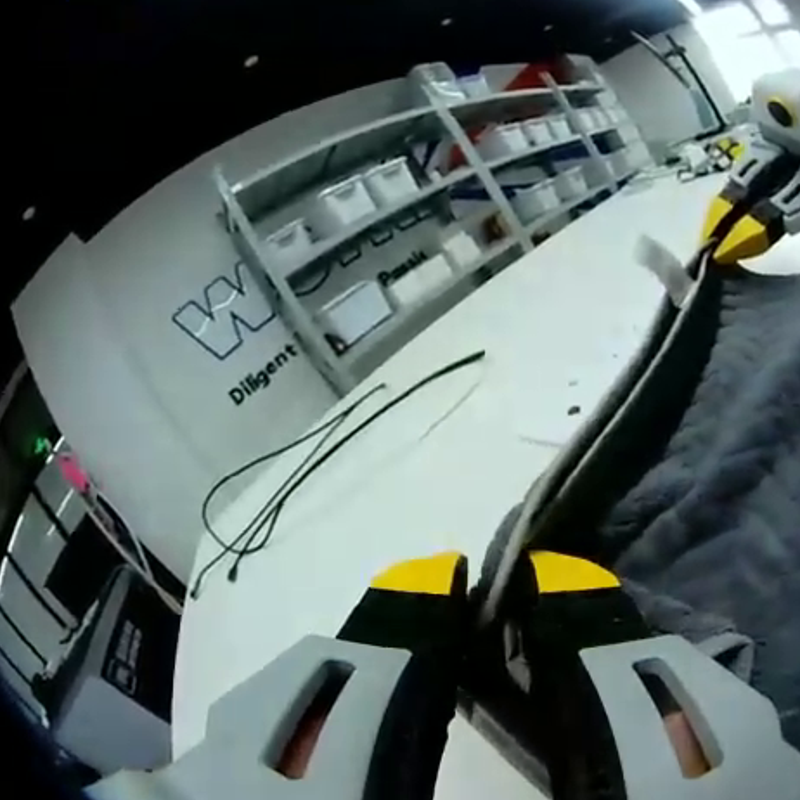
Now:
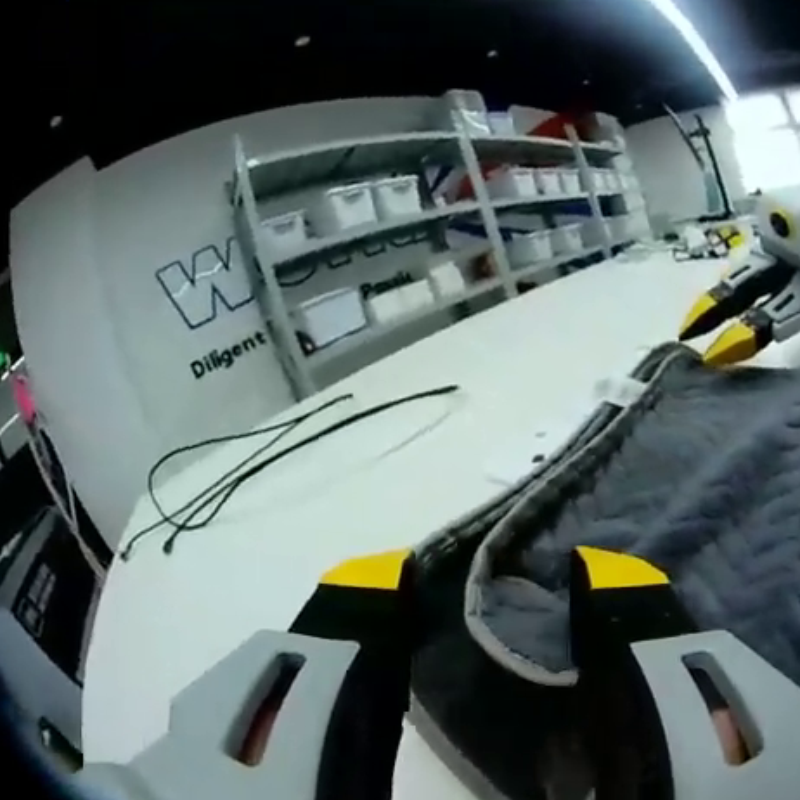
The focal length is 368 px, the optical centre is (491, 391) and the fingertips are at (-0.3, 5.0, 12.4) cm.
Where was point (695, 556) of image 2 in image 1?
[750, 495]
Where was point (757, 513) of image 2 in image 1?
out of view
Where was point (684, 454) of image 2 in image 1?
[725, 379]
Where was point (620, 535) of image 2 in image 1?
[673, 484]
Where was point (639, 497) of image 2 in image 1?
[682, 438]
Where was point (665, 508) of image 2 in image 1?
[713, 444]
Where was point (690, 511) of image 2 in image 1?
[739, 443]
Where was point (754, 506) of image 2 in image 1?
out of view
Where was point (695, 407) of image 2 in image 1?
[728, 325]
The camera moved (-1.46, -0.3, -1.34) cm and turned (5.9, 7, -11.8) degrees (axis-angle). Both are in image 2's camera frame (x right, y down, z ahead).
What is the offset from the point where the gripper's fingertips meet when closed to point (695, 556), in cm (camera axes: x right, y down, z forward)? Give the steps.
In image 1: (750, 495)
Lens distortion: too large to triangulate
Estimated depth: about 13.2 cm
Right of the camera: about 9.0 cm
Down from the camera: about 7.3 cm
From the fingertips = (right, down, depth) - fingertips = (9.0, 7.3, 13.2) - (-0.3, 5.0, 12.4) = (9.3, 2.3, 0.8) cm
Is that point where the fingertips would close? no
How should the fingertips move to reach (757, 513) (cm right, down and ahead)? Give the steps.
In image 1: out of view, so can't triangulate
Estimated depth: about 13.7 cm
Right of the camera: about 12.9 cm
Down from the camera: about 5.9 cm
From the fingertips = (right, down, depth) - fingertips = (12.9, 5.9, 13.7) - (-0.3, 5.0, 12.4) = (13.2, 0.9, 1.3) cm
Is that point where the fingertips would close? no
